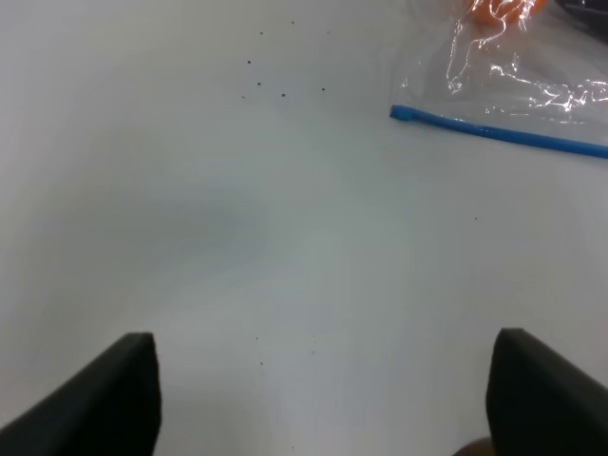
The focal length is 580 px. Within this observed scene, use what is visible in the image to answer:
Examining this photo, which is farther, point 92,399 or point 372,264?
point 372,264

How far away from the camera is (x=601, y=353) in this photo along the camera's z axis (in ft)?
0.851

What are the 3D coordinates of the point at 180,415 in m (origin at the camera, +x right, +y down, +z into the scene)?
(-0.051, 0.080, 0.243)

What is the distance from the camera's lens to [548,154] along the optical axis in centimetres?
28.1

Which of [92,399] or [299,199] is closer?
[92,399]

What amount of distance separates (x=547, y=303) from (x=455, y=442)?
75mm

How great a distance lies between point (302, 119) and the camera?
27.9 cm

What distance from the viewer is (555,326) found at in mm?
261

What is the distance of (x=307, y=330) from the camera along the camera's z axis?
254 millimetres

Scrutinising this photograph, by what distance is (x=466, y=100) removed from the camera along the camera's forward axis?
28.6 cm

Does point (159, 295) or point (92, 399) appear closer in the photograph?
point (92, 399)

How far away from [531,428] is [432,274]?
0.165 meters

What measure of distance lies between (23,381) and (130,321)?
4.9 centimetres

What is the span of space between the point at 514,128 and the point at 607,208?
0.057m

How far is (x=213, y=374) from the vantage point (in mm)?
247

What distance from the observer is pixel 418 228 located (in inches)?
10.56

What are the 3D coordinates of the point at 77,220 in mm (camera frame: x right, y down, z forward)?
(-101, -2, 261)

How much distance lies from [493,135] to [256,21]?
0.427ft

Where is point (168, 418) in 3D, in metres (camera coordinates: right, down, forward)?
(-0.056, 0.080, 0.241)

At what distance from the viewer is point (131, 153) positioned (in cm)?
27.1

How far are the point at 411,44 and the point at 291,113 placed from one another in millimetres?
71
